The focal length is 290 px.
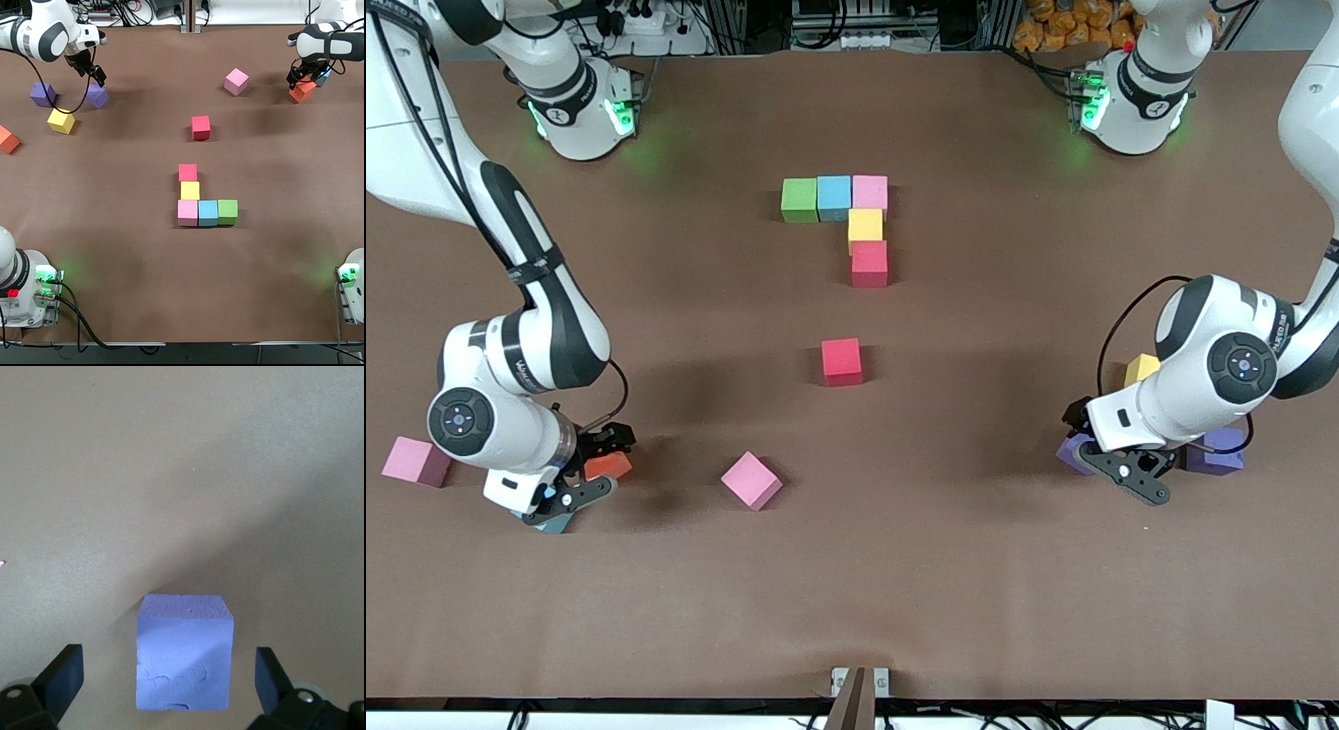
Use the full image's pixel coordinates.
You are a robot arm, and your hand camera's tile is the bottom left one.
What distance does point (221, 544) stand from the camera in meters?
0.23

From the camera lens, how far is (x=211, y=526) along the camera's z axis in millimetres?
233

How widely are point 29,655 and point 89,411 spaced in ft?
0.65

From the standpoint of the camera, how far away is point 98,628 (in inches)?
9.35

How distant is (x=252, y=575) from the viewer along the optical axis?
0.777 ft

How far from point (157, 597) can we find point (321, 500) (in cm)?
15.2

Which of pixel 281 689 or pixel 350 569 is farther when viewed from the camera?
pixel 350 569

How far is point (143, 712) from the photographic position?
0.800 feet

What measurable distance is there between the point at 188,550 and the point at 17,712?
16.0cm

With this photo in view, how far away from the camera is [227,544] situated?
0.770 feet

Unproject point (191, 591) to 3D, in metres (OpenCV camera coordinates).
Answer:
(0.008, 0.035, 0.237)

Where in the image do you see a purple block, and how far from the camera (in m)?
[186, 654], 0.181 m

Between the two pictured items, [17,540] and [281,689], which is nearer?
[281,689]

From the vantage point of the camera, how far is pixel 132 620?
9.35 inches

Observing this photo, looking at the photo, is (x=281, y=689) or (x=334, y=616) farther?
(x=334, y=616)

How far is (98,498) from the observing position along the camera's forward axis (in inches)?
9.04

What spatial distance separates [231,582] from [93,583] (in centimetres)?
11.1

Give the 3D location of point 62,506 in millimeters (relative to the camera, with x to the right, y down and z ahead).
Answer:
(-93, -32, 230)
